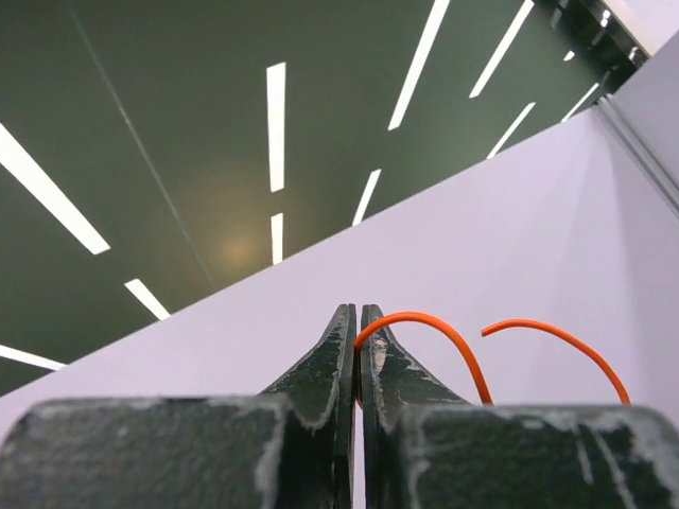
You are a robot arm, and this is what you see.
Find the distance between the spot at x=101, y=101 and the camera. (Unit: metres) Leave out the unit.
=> 1.75
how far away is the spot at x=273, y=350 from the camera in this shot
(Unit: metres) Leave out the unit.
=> 0.68
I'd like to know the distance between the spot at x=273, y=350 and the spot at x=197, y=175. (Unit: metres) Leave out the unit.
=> 1.77
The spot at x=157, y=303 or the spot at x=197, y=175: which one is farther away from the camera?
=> spot at x=157, y=303
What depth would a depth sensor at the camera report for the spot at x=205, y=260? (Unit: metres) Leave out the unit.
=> 2.84
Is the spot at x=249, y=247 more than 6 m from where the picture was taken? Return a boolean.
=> False
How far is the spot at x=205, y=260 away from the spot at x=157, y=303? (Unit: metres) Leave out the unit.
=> 0.43
